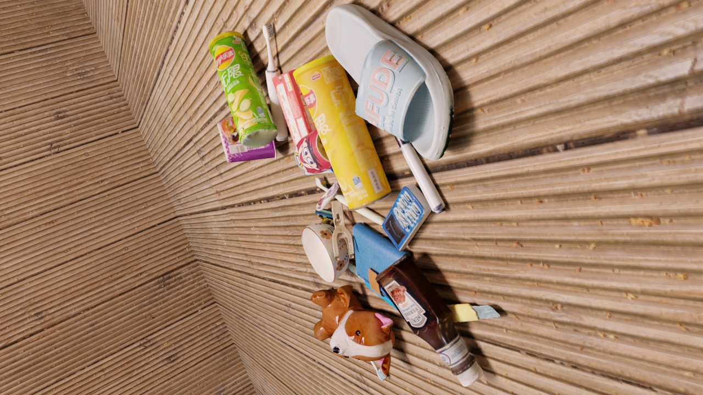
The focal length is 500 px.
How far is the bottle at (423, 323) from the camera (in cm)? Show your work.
Opposite edges: (387, 267), (479, 377)
Actual size across the view ~ 20.4 cm
Size in the image = sqrt((479 - 387)**2 + (377 - 267)**2) = 143 px
Distance from the camera = focal length * actual size / size in the image = 500 * 20.4 / 143 = 71.3 cm
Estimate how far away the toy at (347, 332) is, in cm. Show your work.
Opposite edges: (311, 296), (390, 362)
Actual size across the view ~ 19.4 cm
Size in the image = sqrt((390 - 311)**2 + (362 - 296)**2) = 103 px
Distance from the camera = focal length * actual size / size in the image = 500 * 19.4 / 103 = 94.2 cm
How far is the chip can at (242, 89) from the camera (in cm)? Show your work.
Opposite edges: (224, 32), (261, 146)
Actual size across the view ~ 22.3 cm
Size in the image = sqrt((261 - 224)**2 + (146 - 32)**2) = 120 px
Distance from the camera = focal length * actual size / size in the image = 500 * 22.3 / 120 = 92.9 cm
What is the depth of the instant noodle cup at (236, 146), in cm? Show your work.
Opposite edges: (221, 142), (274, 142)
Actual size across the view ~ 10.5 cm
Size in the image = 274 - 221 = 53 px
Distance from the camera = focal length * actual size / size in the image = 500 * 10.5 / 53 = 99.1 cm
